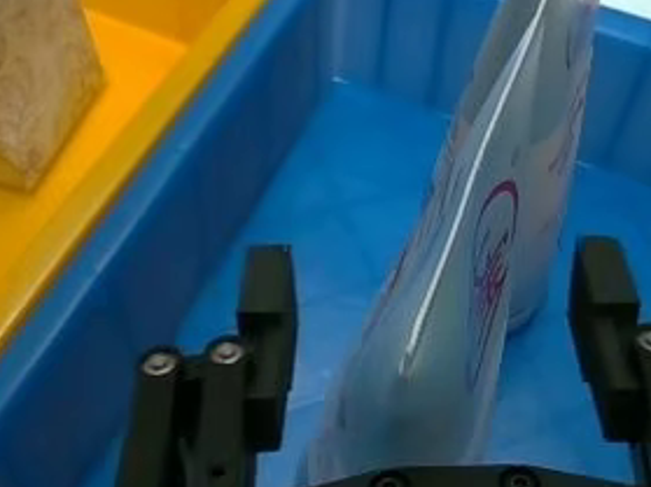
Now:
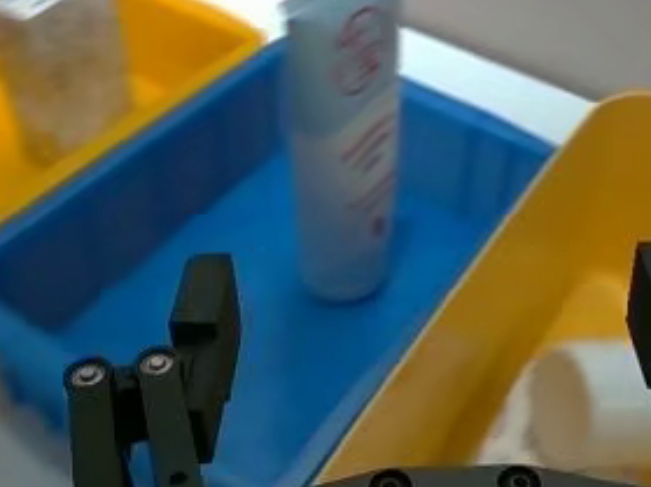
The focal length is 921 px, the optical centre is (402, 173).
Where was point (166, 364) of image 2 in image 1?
on the gripper
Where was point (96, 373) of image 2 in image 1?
on the gripper
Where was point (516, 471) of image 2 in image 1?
on the gripper
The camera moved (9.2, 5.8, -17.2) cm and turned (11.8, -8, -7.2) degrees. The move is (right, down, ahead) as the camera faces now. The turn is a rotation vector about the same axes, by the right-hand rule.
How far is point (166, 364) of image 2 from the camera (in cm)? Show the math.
Match in image 1: it moves with the camera, so can't triangulate
Depth by eye: about 15.1 cm
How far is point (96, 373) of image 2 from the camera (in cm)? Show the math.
Match in image 1: it moves with the camera, so can't triangulate
Depth by eye: about 14.9 cm
